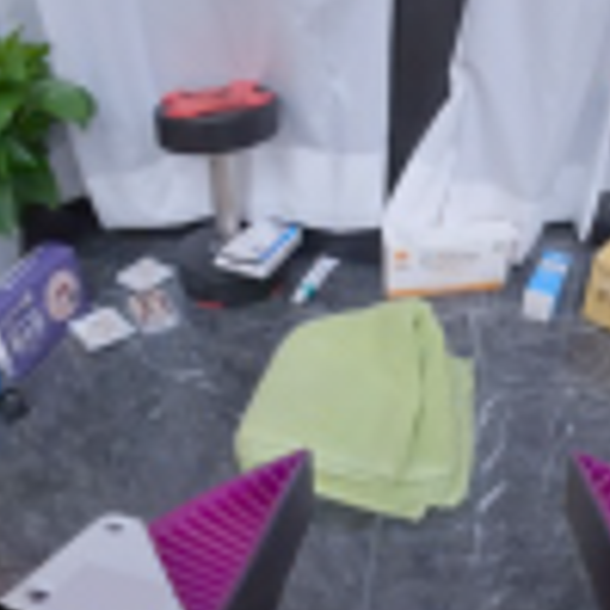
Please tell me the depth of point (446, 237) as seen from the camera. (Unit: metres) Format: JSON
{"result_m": 0.695}
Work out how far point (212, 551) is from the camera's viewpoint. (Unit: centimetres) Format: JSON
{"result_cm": 11.0}
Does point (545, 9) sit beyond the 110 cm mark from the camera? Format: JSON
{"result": false}
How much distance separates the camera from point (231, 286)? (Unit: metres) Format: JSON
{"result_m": 0.706}
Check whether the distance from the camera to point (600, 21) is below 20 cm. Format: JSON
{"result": false}
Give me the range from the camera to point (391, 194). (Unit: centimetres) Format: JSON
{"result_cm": 71.4}
